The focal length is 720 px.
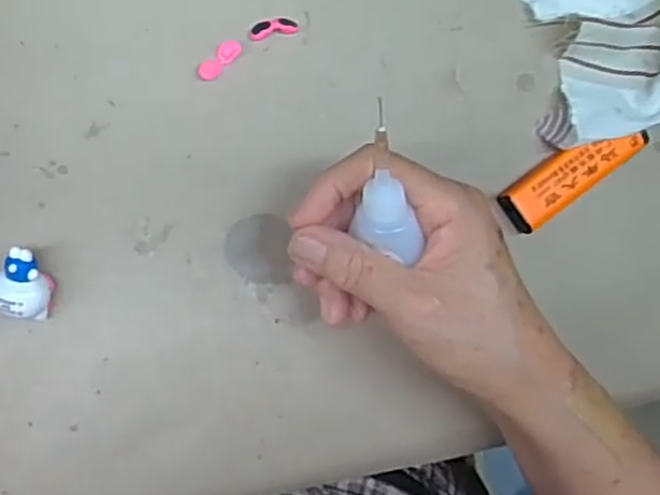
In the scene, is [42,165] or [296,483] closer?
[42,165]

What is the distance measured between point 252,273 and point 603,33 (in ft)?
0.680

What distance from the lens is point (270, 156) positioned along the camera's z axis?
13.63 inches

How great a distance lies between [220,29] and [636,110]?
211 millimetres

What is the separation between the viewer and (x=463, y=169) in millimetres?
364

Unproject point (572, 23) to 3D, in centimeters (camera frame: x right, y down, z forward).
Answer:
(11.5, -11.0, 35.7)

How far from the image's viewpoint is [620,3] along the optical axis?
385mm

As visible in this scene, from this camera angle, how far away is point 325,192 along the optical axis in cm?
29.7

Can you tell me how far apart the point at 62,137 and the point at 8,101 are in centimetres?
3.1

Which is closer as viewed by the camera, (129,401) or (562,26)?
(129,401)

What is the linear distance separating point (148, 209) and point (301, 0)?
12.9cm

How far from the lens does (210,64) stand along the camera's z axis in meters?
0.334

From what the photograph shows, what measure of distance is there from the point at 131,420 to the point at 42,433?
0.040 metres

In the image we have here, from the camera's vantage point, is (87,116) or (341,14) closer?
(87,116)

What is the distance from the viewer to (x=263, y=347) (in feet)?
1.127

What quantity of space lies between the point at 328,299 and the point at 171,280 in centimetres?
7.4

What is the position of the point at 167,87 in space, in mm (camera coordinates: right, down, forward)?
(-79, -77, 331)

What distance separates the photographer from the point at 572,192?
0.366 m

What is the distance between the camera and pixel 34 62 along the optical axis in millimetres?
319

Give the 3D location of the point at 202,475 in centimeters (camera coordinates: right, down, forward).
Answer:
(-6.0, 10.3, 33.6)

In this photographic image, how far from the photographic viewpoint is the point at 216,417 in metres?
0.337
